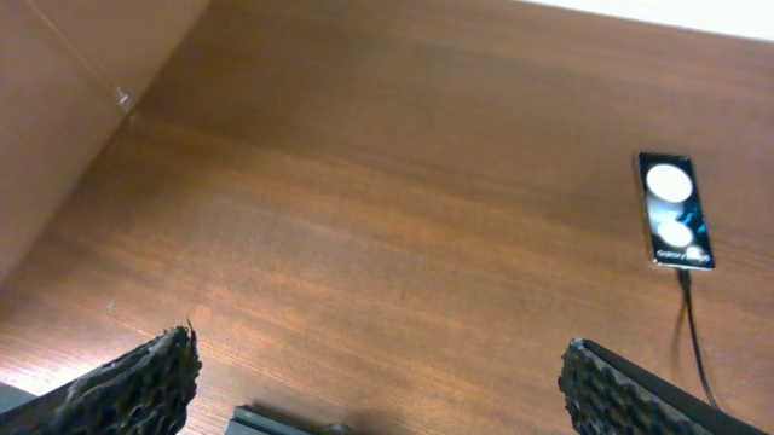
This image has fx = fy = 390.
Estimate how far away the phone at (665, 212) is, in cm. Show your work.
True size ≈ 7.5 cm
Edge pixels: (645, 216), (700, 206)
Size in pixels = √((700 - 645)² + (216 - 206)²) = 56 px
Distance = focal length · true size / size in pixels = 390 · 7.5 / 56 = 52.2 cm
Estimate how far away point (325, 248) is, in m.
0.499
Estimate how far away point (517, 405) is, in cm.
41.6
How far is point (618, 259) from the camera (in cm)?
48.2
